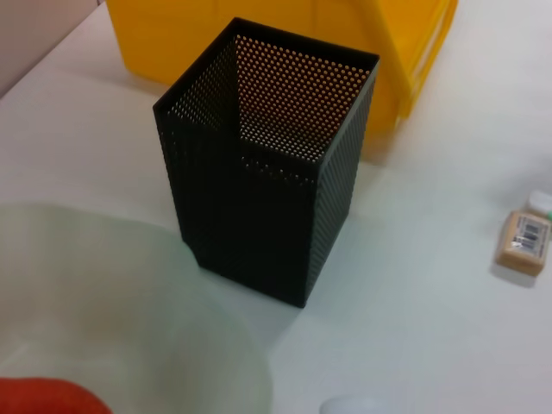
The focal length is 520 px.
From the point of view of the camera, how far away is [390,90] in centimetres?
29.6

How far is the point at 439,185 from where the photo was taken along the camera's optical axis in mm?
328

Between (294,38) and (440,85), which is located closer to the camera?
(294,38)

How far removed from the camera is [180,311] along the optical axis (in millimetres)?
231

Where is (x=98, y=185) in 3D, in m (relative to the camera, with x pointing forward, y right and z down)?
(0.332, -0.108, -0.015)

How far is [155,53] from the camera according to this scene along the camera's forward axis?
0.37 meters

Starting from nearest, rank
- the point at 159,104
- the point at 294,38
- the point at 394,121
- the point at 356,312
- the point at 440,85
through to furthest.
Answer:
the point at 159,104, the point at 294,38, the point at 356,312, the point at 394,121, the point at 440,85

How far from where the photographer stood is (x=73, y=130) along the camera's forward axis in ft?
1.20

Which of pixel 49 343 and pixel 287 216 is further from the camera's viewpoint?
pixel 49 343

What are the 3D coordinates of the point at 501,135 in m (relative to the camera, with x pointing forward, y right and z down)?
(0.355, 0.155, -0.049)

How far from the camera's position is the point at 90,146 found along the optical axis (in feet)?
1.17

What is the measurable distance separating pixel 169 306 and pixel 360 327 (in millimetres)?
98

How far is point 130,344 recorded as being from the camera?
25.5cm

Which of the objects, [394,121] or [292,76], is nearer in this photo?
[292,76]

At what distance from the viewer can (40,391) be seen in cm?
21.1

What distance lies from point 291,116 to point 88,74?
20.5cm

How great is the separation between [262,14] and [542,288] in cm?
21.4

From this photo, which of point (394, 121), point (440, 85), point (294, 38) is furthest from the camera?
point (440, 85)

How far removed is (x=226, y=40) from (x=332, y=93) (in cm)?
5.6

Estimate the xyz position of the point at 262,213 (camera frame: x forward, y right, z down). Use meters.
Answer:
(0.226, -0.003, 0.002)

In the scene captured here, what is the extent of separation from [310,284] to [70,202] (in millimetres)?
160

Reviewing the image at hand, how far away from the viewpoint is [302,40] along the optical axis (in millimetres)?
240

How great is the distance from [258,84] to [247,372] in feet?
0.47
